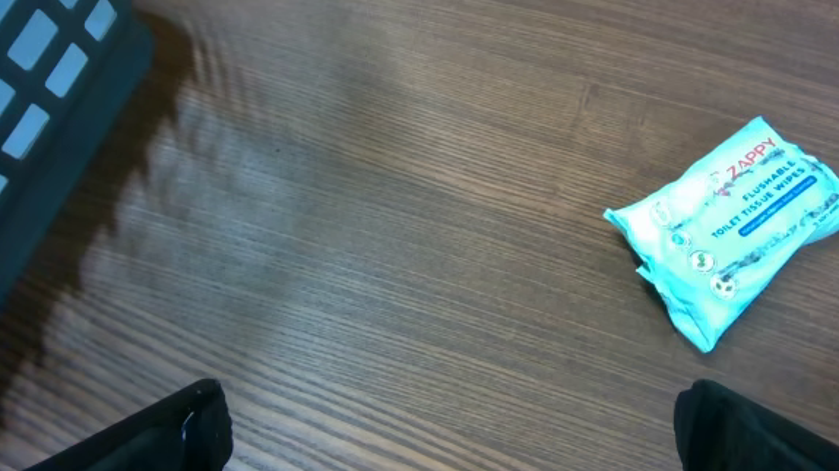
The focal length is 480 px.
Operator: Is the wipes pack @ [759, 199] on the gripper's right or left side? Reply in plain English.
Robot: Horizontally, the wipes pack @ [759, 199] is offset from the gripper to the right.
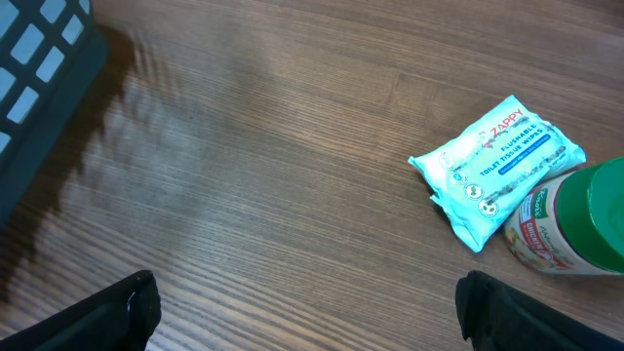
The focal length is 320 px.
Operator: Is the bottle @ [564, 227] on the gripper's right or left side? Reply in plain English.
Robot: Horizontally, the bottle @ [564, 227] is offset from the gripper to the right.
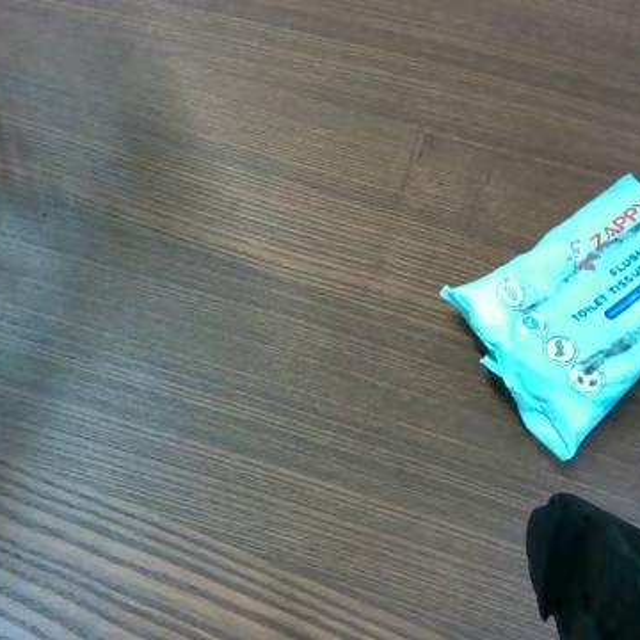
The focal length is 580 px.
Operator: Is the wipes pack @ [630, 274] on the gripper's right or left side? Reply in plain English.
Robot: Horizontally, the wipes pack @ [630, 274] is offset from the gripper to the right.
